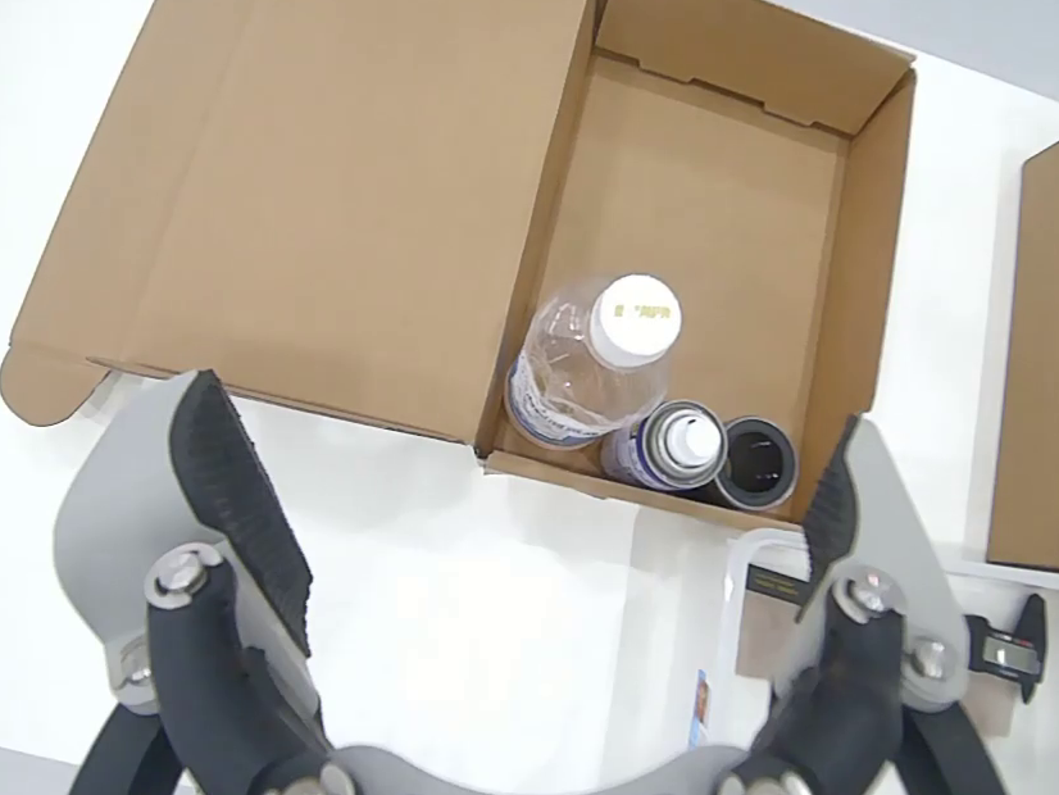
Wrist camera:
The white cap at x=633, y=314 is approximately 3.1 centimetres in width.
Of the white cap at x=633, y=314 and the spray can at x=673, y=450, the more distant from the viewpoint is the spray can.
The 3D distance between the white cap at x=633, y=314 and the spray can at x=673, y=450 comes to 10.6 centimetres.
